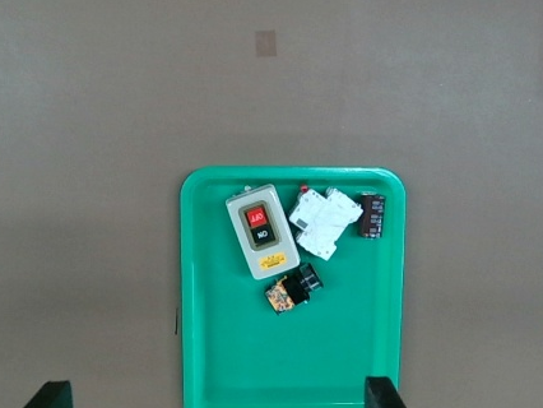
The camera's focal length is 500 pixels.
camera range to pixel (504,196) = 61.8 centimeters
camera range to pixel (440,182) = 61.1 centimeters
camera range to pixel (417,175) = 60.8 centimeters
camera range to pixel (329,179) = 58.7 centimeters
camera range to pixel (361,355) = 63.3 centimeters
